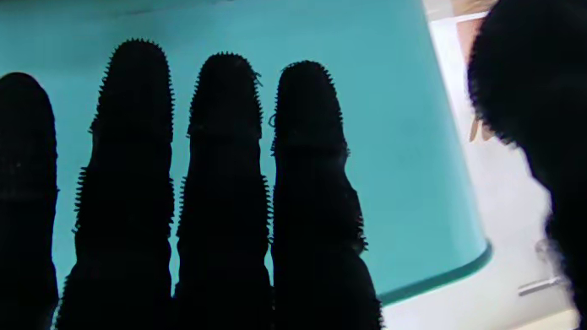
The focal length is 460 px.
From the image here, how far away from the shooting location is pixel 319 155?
112mm

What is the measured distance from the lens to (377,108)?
8.03 inches

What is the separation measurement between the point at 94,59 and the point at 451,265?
0.167 m

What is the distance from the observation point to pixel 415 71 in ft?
0.702

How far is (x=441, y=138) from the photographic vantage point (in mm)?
218

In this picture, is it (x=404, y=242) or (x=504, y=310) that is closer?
(x=404, y=242)

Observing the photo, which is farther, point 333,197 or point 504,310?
point 504,310

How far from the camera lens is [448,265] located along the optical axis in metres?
0.210

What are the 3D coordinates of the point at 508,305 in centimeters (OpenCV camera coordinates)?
(28.1, 18.4, 69.0)

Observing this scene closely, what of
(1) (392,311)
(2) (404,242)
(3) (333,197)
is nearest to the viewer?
(3) (333,197)

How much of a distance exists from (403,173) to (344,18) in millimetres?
71

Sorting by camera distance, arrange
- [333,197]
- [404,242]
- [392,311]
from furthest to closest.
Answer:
[392,311] → [404,242] → [333,197]

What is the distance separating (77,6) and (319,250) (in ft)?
0.404

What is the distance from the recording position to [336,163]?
4.45 inches

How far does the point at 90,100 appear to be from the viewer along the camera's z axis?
15.5 centimetres

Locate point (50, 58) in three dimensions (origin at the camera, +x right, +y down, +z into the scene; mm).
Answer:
(-86, -37, 150)

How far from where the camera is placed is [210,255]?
3.56 inches

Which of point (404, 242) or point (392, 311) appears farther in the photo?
point (392, 311)

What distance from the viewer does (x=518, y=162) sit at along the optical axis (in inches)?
27.67

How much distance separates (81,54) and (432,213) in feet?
0.513

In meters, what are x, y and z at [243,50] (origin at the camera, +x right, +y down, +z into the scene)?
(-0.020, -0.045, 0.178)

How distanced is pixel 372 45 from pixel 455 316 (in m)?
0.547
